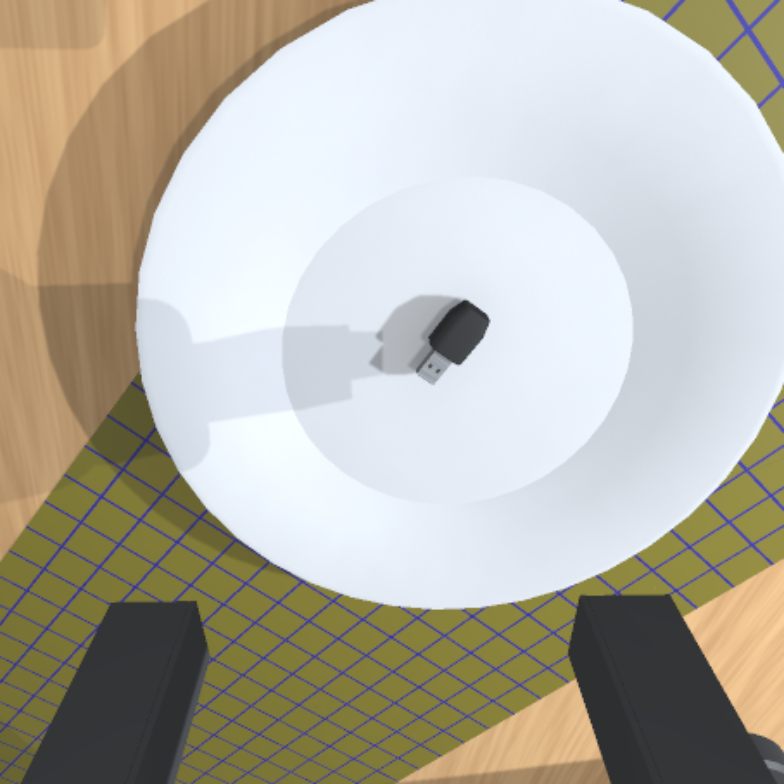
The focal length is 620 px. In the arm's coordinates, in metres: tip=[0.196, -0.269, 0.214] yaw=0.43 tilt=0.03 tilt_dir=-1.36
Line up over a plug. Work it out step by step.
Plug: at (453, 339)
Where the gripper would land: (382, 326)
Error right in the picture ≈ 0.026 m
Error up in the picture ≈ -0.001 m
Picture right, in the arm's axes = (cos(yaw), sin(yaw)) = (cos(0.43), sin(0.43)) = (0.909, 0.417)
Picture up, in the arm's axes = (-sin(yaw), cos(yaw)) = (-0.417, 0.909)
Move = error right × picture right + error up × picture up = 0.026 × (0.909, 0.417) + (-0.001) × (-0.417, 0.909) = (0.024, 0.010) m
Goal = tip + move = (0.196, -0.269) + (0.024, 0.010) = (0.220, -0.259) m
Distance to move = √(0.024² + 0.010²) = 0.026 m
Lined up before the move (within 0.02 m)? 0.026 ≥ 0.02, so no
